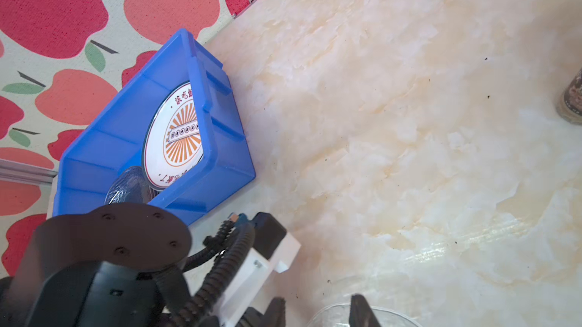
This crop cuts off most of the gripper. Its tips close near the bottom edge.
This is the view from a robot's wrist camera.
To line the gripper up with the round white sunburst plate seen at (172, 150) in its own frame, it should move 24 cm left and 8 cm down.
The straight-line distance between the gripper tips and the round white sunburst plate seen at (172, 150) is 42 cm.
